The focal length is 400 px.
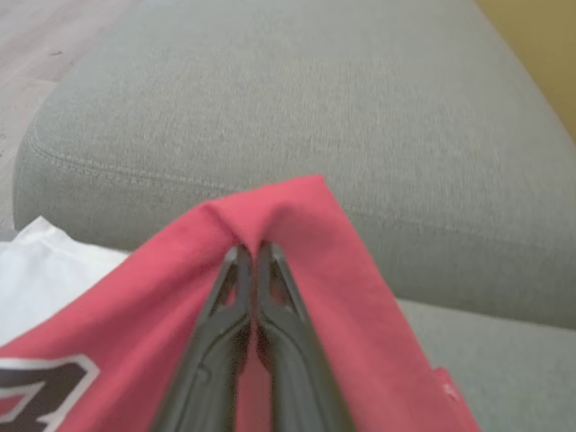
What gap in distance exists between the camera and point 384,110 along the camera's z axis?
1.220 ft

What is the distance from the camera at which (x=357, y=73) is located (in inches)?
15.97

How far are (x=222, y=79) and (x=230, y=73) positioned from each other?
1.4 centimetres

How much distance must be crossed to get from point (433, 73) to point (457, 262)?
217mm

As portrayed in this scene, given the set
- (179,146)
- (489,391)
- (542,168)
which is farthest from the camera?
(542,168)

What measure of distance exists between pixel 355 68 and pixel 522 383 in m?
0.317

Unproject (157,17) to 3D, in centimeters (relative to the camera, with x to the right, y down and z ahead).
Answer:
(-15.4, -23.5, 45.7)

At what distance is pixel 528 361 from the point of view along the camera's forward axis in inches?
8.47

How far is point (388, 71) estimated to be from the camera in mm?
418

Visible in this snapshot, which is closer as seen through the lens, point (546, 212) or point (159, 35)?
point (546, 212)

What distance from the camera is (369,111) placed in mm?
368

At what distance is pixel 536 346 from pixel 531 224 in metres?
0.144

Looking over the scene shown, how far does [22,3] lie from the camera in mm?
1250

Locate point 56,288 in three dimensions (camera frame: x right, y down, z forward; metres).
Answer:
(-0.117, 0.036, 0.188)

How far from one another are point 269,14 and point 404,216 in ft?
1.012

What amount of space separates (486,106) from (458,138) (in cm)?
8.1

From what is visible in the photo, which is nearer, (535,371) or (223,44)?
(535,371)

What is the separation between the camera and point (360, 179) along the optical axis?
32.7cm

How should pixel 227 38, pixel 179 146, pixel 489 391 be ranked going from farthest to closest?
pixel 227 38
pixel 179 146
pixel 489 391

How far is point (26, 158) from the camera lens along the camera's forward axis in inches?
12.67

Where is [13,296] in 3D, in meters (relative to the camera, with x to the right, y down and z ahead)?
(-0.132, 0.039, 0.176)

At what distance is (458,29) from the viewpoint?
1.848ft
